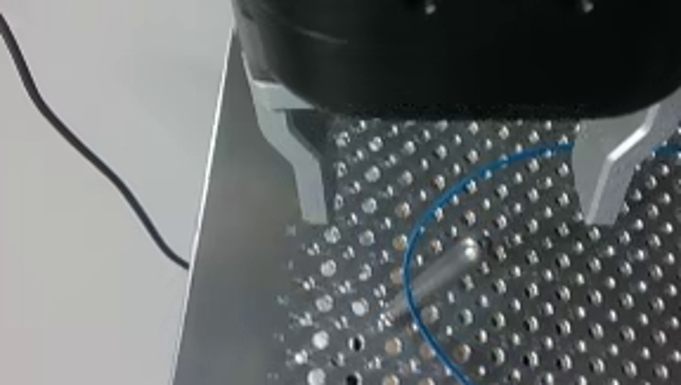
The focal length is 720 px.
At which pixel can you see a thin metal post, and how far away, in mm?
[436,277], 300 mm

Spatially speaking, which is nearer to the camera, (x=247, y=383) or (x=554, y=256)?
(x=247, y=383)

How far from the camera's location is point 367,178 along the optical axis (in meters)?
0.43

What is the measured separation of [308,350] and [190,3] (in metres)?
0.22

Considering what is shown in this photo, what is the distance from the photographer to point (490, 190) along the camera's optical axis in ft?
1.42

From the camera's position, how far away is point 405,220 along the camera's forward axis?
421mm

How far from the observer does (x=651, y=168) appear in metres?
0.45

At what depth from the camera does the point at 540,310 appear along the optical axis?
16.34 inches

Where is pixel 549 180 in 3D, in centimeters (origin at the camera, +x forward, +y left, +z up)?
(44.1, -13.1, 0.7)

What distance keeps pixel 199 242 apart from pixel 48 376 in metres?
0.10

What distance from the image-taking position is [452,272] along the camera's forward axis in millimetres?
283

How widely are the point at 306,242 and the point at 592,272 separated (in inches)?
6.84

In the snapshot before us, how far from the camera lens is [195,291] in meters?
0.39

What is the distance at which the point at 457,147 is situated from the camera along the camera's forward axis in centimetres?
44.0

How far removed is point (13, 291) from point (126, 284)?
0.06 metres

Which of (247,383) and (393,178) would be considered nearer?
(247,383)

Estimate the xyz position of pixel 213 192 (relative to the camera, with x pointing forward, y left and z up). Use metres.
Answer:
(0.412, 0.071, 0.000)
